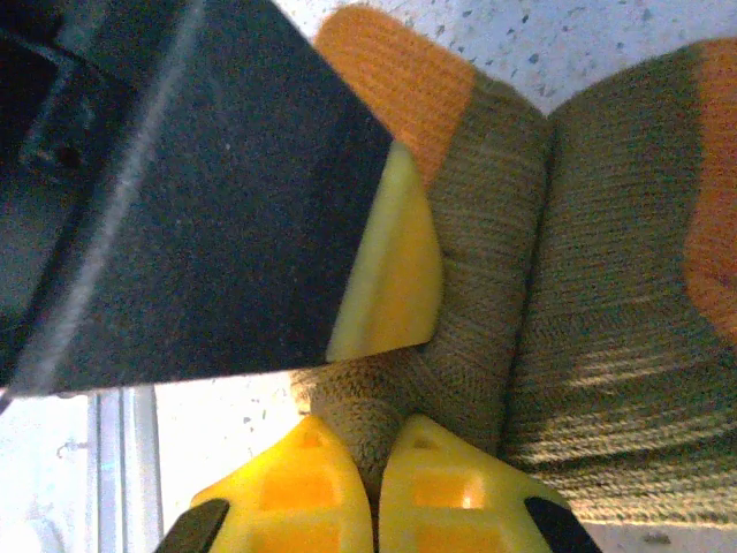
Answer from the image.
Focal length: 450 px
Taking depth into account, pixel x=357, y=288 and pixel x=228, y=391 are 12.8 centimeters apart.
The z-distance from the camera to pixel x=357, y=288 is 6.9 centimeters.
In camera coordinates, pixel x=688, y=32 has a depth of 9.3 centimeters.
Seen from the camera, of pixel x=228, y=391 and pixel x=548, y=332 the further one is pixel x=228, y=391.
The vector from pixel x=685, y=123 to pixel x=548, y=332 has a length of 4.7 centimeters.
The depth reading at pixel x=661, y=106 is 8.7 centimeters.
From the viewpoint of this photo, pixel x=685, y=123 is 8.4 centimeters away.
